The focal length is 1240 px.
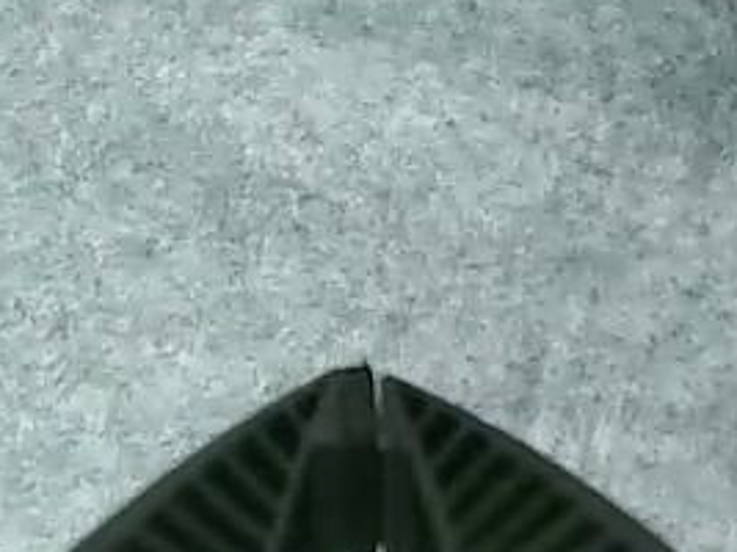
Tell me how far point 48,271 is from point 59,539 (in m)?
0.055

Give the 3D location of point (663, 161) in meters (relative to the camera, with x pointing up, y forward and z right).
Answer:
(0.021, 0.230, 0.055)

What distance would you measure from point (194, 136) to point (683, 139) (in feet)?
0.307

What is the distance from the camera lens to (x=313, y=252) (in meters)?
0.243

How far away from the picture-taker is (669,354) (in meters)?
0.237

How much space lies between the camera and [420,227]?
0.240m

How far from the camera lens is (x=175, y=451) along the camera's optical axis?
10.02 inches

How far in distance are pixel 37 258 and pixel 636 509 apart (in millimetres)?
127

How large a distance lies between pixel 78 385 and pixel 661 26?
0.439 feet

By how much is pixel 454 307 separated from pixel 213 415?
0.173ft

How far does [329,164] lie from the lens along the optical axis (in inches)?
9.44

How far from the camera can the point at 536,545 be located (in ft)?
0.345

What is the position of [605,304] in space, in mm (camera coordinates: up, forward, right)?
(-6, 237, 45)

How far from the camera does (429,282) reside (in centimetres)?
24.1

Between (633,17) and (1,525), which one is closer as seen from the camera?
(633,17)

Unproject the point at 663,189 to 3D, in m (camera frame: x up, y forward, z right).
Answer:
(0.016, 0.231, 0.056)

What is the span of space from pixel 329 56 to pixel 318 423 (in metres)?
0.126

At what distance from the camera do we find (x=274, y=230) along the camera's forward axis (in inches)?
9.60

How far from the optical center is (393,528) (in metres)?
0.124
